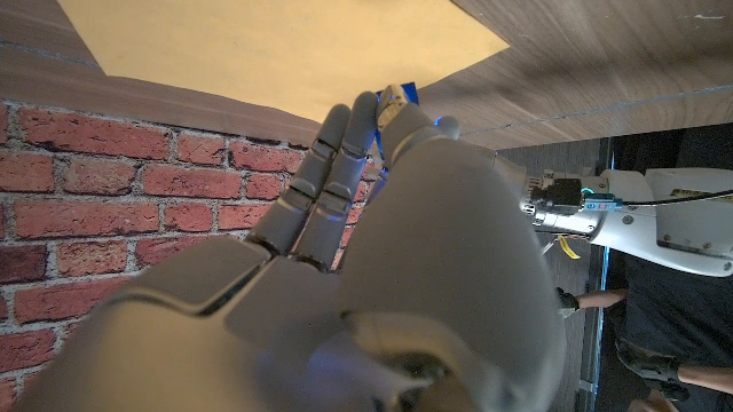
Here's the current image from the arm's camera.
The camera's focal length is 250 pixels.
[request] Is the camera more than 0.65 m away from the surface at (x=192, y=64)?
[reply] no
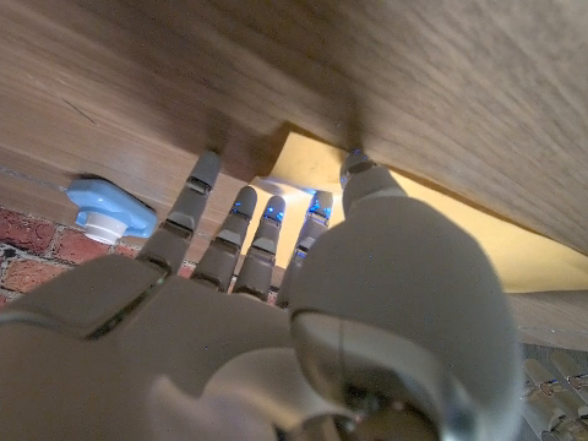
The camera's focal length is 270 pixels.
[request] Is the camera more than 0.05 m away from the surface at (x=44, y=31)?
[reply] yes
